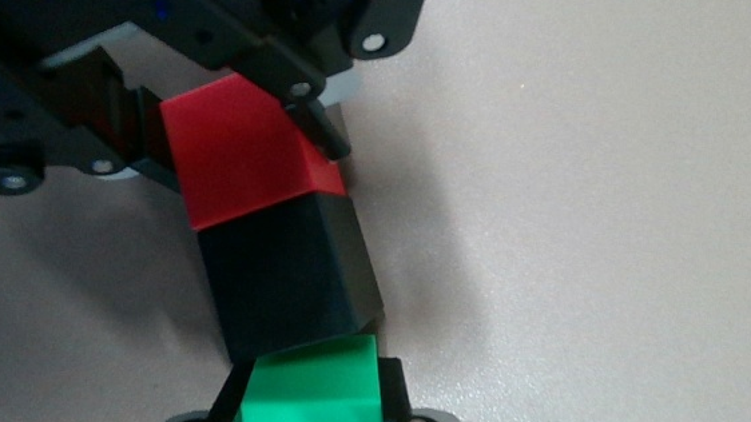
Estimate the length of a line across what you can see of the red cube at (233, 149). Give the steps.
Real size: about 3.4 cm
Edge pixels: (175, 165), (300, 131)
Size in pixels = sqrt((300 - 175)^2 + (165 - 131)^2) = 130 px
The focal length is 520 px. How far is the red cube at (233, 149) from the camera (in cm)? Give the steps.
Distance from the camera = focal length * real size / size in pixels = 520 * 3.4 / 130 = 13.6 cm
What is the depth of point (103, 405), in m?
0.172
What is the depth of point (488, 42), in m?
0.170
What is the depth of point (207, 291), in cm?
17.2
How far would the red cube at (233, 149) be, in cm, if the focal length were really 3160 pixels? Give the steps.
Distance from the camera = focal length * real size / size in pixels = 3160 * 3.4 / 130 = 82.6 cm
